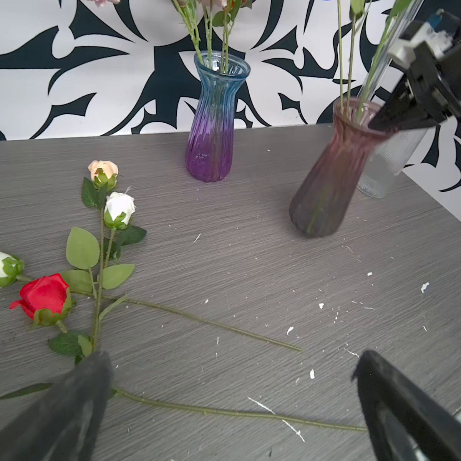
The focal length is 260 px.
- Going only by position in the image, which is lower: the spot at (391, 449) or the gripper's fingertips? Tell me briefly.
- In the image, the spot at (391, 449) appears lower than the gripper's fingertips.
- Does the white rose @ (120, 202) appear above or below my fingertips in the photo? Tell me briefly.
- In the photo, the white rose @ (120, 202) is above the fingertips.
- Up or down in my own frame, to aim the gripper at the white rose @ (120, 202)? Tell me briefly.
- The gripper should go down.
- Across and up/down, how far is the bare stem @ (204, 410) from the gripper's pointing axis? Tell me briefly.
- Move 29 mm left and 243 mm down.
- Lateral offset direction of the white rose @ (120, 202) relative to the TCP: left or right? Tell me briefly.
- Left, I think.
